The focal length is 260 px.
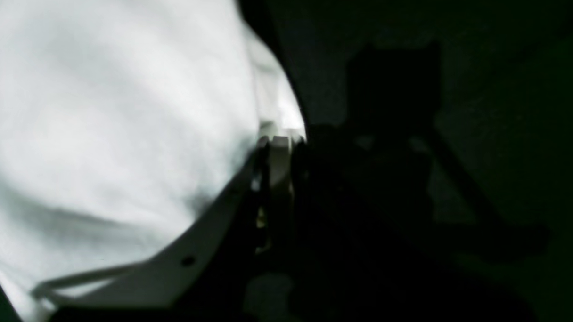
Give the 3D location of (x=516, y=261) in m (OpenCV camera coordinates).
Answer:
(0.098, 0.043, 0.109)

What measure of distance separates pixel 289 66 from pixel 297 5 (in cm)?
3.2

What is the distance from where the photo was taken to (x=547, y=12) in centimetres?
11.2

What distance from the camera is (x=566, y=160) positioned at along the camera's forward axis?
0.11 metres

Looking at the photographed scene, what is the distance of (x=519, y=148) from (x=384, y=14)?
8.5cm

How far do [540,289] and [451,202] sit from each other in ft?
0.16

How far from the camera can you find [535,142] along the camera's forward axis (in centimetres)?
10.8

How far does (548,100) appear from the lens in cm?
10.8

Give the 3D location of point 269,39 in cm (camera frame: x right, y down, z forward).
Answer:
(-0.9, -6.3, 13.3)

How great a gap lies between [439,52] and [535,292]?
4.37 inches

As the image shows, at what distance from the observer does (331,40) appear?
128 mm

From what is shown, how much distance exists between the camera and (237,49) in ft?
0.39

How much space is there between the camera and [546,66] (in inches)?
4.31

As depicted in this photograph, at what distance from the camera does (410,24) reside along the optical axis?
0.12m

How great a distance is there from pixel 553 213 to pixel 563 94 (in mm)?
50

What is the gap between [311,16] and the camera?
0.13m

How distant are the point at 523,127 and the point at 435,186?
43mm

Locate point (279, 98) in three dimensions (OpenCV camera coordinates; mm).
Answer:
(-3, -28, 117)
